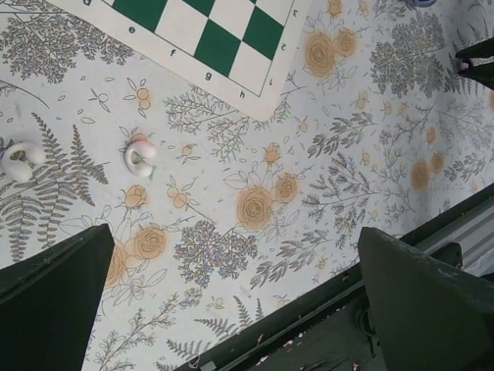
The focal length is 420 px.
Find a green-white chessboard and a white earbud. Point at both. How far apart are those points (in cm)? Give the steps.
Green-white chessboard: pixel (204, 2), depth ≈ 35.3 cm
White earbud: pixel (16, 167), depth ≈ 27.4 cm
Gap in the image plane ≈ 18.3 cm
Depth gap = 35.3 - 27.4 = 7.9 cm
Straight-line distance = sqrt(gap in the image plane^2 + depth gap^2) = sqrt(18.3^2 + 7.9^2) = 19.9 cm
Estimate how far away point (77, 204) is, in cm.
30.9
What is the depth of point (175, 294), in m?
0.36
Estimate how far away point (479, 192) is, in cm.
63.7
